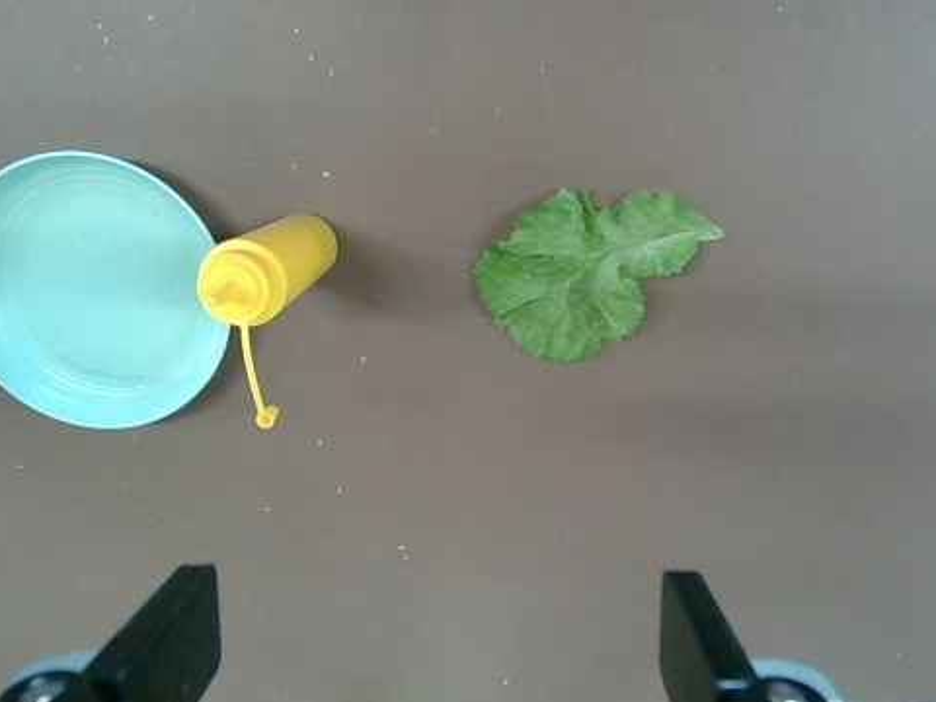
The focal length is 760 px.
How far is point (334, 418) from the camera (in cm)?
56.9
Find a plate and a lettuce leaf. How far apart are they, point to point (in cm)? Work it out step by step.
Plate: at (77, 252), depth ≈ 53.3 cm
Lettuce leaf: at (558, 285), depth ≈ 53.3 cm
Gap in the image plane ≈ 34.3 cm
Depth gap = 53.3 - 53.3 = 0.0 cm
Total distance = √(gap in the image plane² + depth gap²) = √(34.3² + 0.0²) = 34.3 cm
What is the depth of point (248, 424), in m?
0.57
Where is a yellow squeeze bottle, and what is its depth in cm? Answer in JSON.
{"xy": [250, 275], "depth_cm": 38.6}
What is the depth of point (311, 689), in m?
0.63
